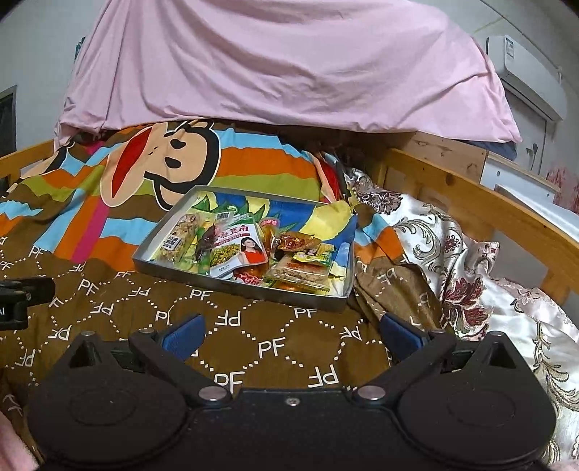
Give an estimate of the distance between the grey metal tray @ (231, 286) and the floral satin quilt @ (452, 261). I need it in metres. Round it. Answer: Around 0.32 metres.
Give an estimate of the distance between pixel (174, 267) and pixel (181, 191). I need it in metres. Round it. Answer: Around 0.24 metres.
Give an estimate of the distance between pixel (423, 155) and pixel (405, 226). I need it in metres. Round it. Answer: Around 0.28 metres.
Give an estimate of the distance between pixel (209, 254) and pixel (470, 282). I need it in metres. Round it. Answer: Around 0.39 metres.
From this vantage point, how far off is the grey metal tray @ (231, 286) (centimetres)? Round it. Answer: Depth: 37 centimetres.
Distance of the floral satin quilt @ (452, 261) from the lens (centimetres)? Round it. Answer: It's 34 centimetres away.
